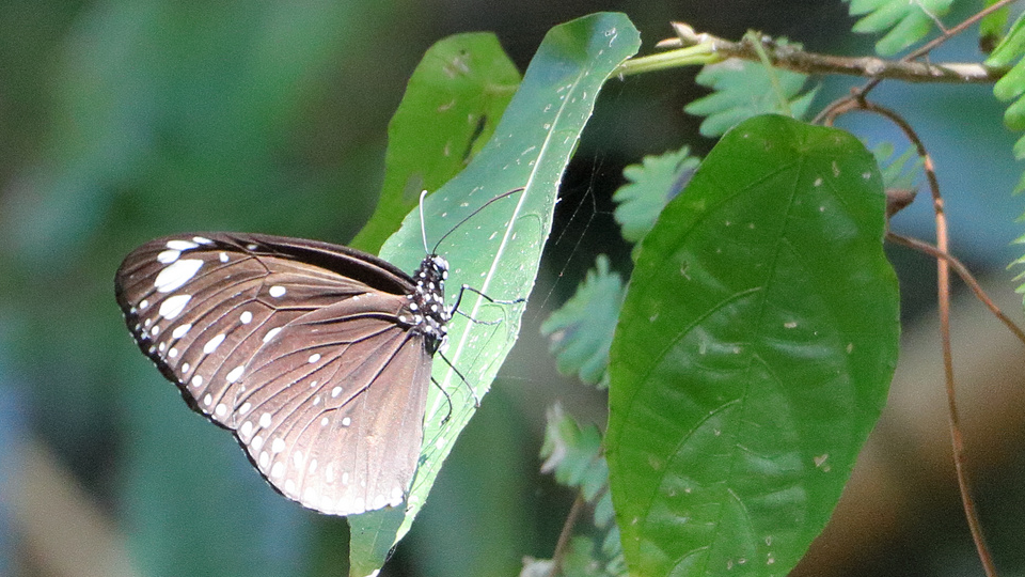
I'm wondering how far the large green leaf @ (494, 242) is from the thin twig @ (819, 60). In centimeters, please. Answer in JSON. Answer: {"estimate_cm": 5.5}
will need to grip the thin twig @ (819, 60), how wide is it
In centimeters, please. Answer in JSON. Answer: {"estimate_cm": 0.3}
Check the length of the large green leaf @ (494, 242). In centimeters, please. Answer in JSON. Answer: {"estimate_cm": 7.7}
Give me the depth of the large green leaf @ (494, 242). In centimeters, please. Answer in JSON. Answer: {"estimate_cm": 21.6}
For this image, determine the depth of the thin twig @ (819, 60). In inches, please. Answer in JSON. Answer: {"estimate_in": 9.1}
